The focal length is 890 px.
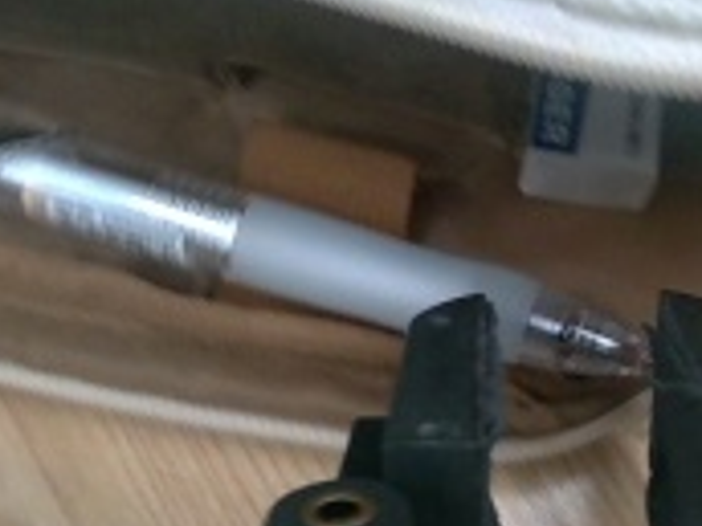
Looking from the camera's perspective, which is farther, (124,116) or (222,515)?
(124,116)

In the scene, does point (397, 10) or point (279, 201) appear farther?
point (279, 201)

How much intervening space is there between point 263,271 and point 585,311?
44mm

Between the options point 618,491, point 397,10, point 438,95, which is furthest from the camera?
point 438,95

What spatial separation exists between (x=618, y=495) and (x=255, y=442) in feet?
0.167

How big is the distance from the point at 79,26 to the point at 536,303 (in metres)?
0.087

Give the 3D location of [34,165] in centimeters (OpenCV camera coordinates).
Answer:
(-4.3, -1.3, 13.4)

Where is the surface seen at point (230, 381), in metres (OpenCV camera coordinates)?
(-0.016, 0.016, 0.124)

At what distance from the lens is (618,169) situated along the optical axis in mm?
118

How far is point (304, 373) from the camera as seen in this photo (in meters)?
0.122

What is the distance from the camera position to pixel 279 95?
13.9 centimetres

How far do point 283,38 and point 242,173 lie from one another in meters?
0.026

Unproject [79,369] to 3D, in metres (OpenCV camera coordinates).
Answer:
(-0.036, 0.015, 0.128)

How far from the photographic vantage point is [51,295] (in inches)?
5.22

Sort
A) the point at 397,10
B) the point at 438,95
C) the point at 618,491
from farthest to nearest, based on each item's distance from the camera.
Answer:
the point at 438,95
the point at 618,491
the point at 397,10

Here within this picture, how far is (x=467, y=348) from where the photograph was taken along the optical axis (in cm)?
8.3

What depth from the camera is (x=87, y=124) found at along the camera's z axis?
0.144 meters

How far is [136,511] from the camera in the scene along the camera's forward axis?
12.5cm

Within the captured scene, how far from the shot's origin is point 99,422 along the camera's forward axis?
13.1 centimetres

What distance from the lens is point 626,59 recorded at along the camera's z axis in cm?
6.6

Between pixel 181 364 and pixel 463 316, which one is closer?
pixel 463 316

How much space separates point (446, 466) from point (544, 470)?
0.180 feet

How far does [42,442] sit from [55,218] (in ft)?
0.103
